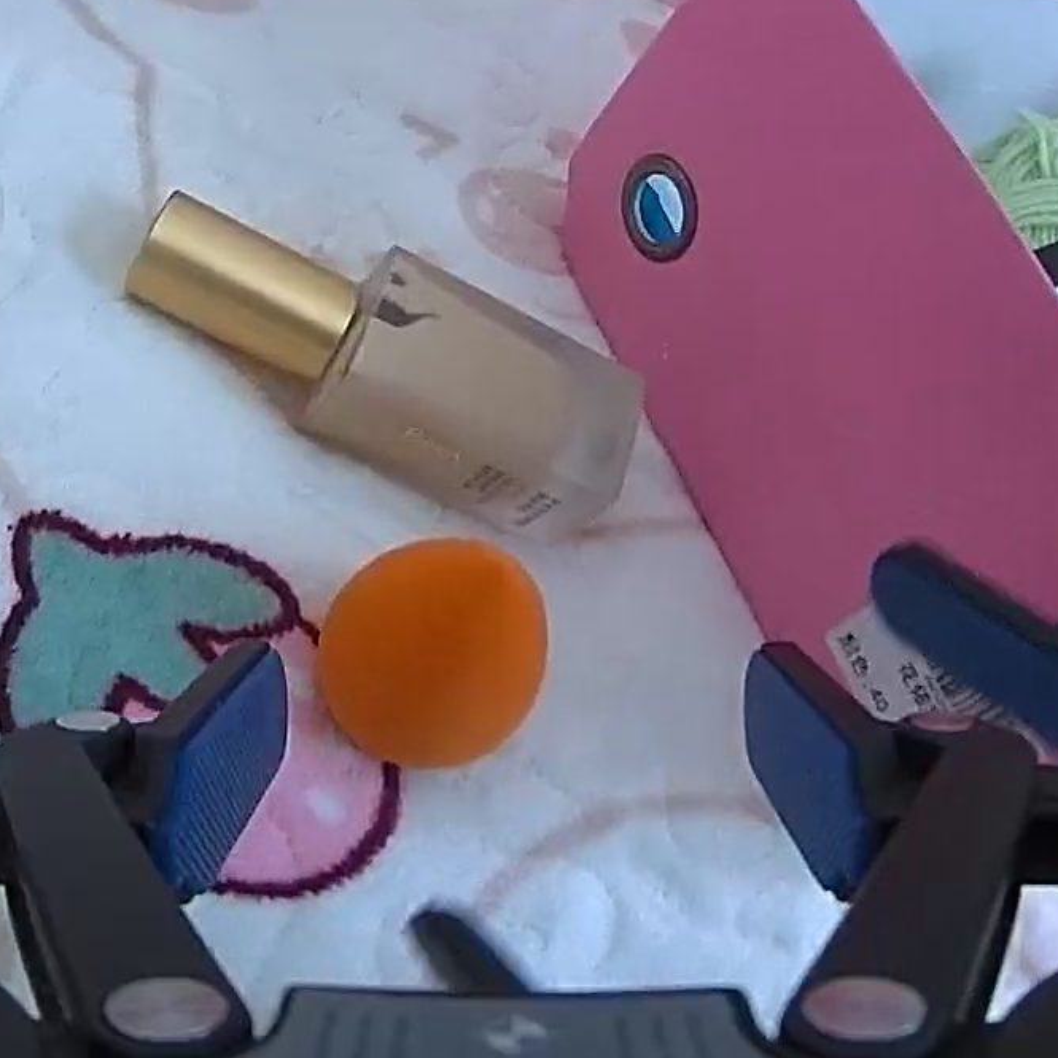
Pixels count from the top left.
Can you estimate how wide the orange makeup sponge actually is? -> ~39 millimetres
Quick one: depth of the pink box? -> ~238 millimetres
what is distance of the orange makeup sponge to the camera -> ~194 millimetres
